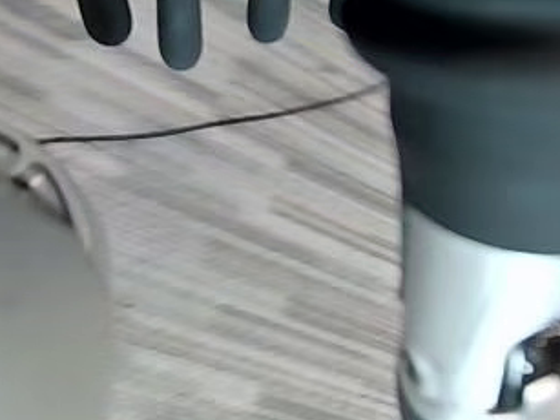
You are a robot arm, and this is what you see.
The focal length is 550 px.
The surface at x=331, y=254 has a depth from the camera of 78 cm.
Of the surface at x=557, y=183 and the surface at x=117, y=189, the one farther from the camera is the surface at x=117, y=189.
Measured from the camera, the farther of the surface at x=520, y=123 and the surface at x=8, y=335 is the surface at x=8, y=335.
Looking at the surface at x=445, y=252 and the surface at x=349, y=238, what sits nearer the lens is the surface at x=445, y=252.
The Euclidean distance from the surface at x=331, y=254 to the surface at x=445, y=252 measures 68 cm.
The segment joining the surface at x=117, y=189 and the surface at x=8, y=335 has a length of 51 cm.
